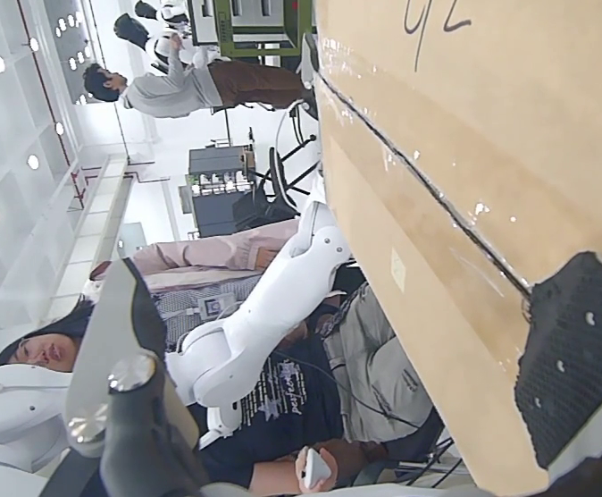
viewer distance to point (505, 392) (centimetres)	15
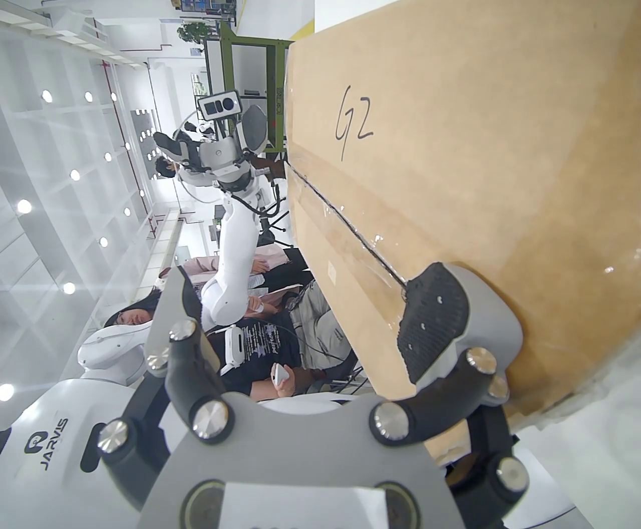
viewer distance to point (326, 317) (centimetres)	100
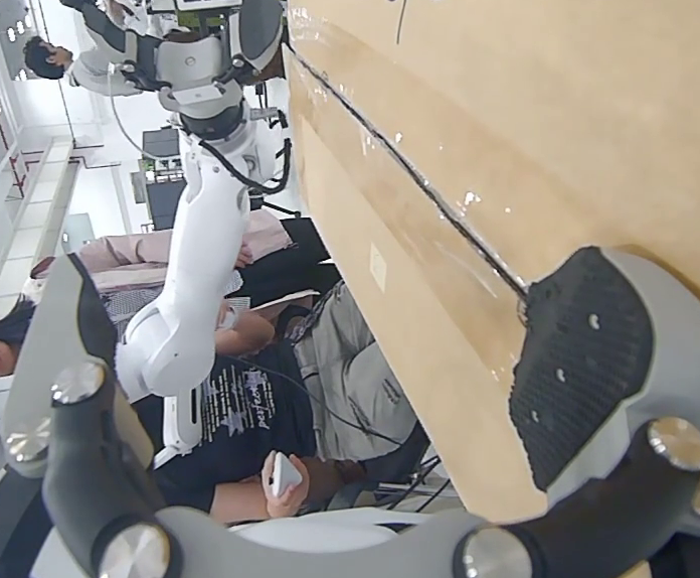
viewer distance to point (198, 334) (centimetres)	58
